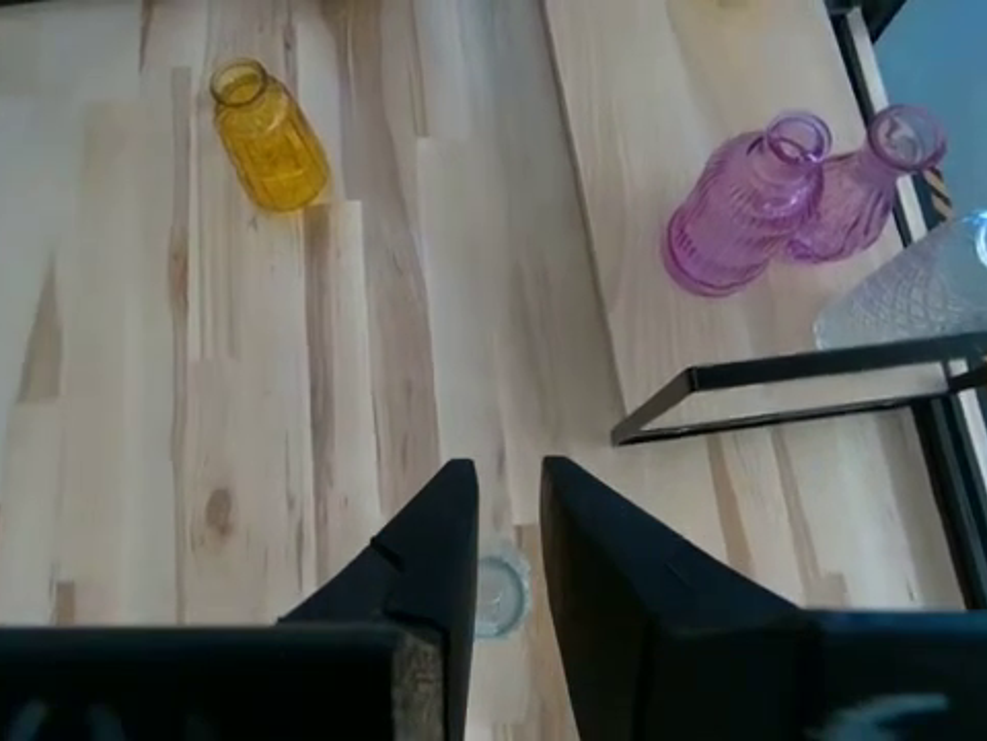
To pick up the ribbed pink vase at pixel [751, 204], how wide is it across? (Unit: meters) Roughly is fine. Answer in JSON.
Answer:
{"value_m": 0.06}
How wide does the hand have to open to take the small amber vase at pixel [266, 134]? (Unit: meters) Roughly is fine. Answer in JSON.
Answer:
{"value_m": 0.05}
Tell which is farther away: the small amber vase at pixel [266, 134] or the ribbed pink vase at pixel [751, 204]. Answer in JSON.
Answer:
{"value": "small amber vase"}
The length of the ribbed pink vase at pixel [751, 204] is what? (Unit: meters) Roughly is fine. Answer in JSON.
Answer:
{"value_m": 0.12}
